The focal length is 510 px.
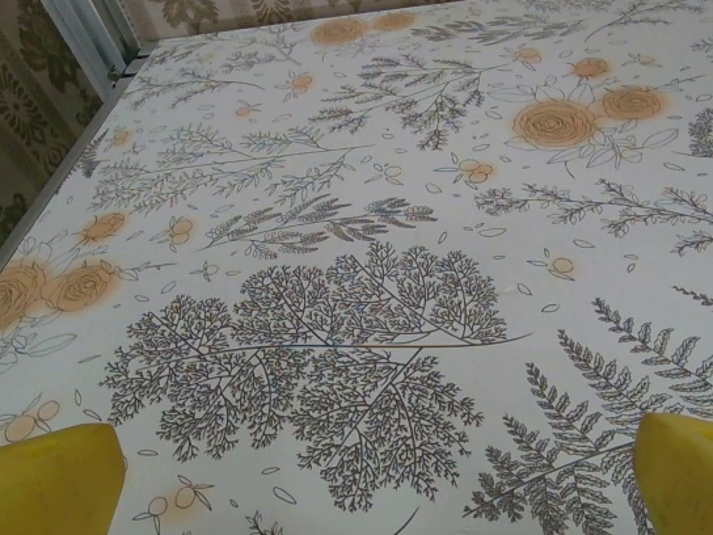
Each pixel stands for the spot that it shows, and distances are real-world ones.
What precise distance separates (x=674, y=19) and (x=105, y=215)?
0.347m

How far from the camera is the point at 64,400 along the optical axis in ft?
0.651

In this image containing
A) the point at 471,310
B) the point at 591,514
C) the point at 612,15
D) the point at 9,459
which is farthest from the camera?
the point at 612,15

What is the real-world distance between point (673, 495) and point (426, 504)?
84 mm

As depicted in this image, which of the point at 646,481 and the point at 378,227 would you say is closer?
the point at 646,481

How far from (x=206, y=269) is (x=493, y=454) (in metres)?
0.144

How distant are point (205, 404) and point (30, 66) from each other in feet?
1.096

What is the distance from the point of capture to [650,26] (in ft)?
0.976

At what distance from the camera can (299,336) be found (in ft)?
0.652

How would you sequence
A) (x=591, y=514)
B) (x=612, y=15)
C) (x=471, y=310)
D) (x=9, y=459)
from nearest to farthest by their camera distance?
1. (x=9, y=459)
2. (x=591, y=514)
3. (x=471, y=310)
4. (x=612, y=15)

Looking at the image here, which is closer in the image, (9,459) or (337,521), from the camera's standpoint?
(9,459)

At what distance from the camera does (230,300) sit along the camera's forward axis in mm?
216

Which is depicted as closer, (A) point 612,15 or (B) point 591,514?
(B) point 591,514

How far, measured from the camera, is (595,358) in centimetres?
17.2

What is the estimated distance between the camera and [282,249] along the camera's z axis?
0.231 m

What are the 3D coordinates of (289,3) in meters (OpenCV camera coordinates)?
(-0.056, -0.219, 0.418)

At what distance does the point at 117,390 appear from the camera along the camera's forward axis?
197 millimetres

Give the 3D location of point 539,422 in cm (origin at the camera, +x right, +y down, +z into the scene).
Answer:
(5.8, 4.9, 16.2)

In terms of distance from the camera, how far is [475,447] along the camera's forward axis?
0.526 ft

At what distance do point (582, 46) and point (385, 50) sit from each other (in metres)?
0.120

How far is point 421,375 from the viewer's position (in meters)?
0.180

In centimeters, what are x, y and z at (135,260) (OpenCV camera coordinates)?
(-10.5, -0.3, 24.3)

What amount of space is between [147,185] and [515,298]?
0.667ft
